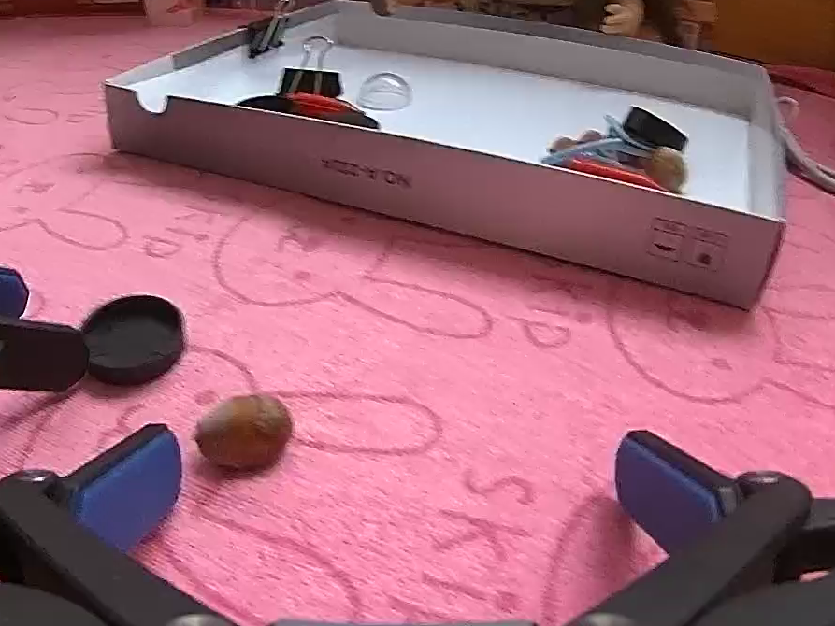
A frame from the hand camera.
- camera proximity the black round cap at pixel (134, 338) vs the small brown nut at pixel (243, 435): The small brown nut
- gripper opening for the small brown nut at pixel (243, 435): 2.4 cm
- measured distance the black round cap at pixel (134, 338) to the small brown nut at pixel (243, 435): 6.3 cm
